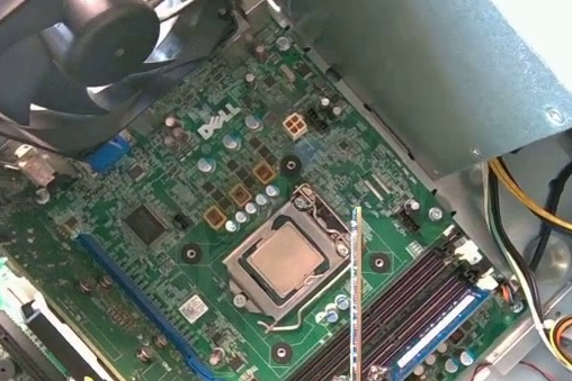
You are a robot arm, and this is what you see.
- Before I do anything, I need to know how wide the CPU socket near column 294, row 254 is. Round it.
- About 5 cm
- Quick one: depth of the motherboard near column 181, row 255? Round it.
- About 25 cm
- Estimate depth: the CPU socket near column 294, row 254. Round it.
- About 25 cm
